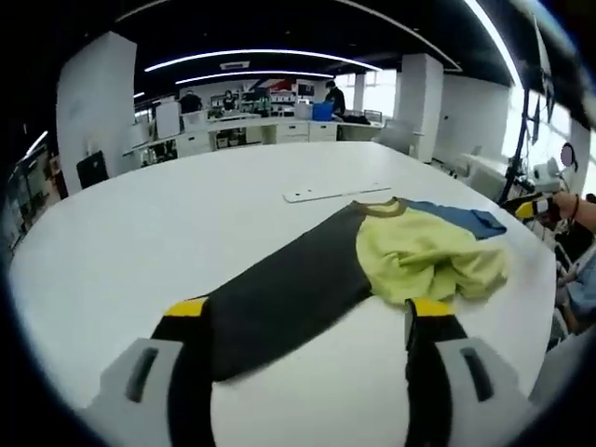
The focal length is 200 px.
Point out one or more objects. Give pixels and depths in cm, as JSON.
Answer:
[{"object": "thin white flat strip", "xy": [335, 193], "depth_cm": 45.3}, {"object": "brown collar", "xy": [382, 207], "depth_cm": 39.4}, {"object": "white table", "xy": [140, 233], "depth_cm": 29.3}]

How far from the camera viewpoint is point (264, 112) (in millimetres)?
4774

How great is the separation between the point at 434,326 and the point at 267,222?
310 millimetres

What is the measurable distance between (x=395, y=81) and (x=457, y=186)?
5367 mm

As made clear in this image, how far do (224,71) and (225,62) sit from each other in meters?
0.494

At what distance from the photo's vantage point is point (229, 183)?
48.7 cm

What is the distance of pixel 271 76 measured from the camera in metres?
5.156

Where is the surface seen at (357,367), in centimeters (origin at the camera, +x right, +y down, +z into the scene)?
(4.8, 14.1, 14.3)

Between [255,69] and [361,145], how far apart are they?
6003 mm

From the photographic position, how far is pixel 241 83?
4.934 meters

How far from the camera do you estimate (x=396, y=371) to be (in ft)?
0.438

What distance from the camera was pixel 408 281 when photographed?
22.2cm

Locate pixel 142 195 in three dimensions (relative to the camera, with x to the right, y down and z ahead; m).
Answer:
(-0.502, -0.072, 0.438)

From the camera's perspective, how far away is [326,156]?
2.373ft

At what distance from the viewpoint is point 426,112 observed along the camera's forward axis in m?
3.158

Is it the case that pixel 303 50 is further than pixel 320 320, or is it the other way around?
pixel 303 50

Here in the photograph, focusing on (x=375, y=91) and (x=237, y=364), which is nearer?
(x=237, y=364)
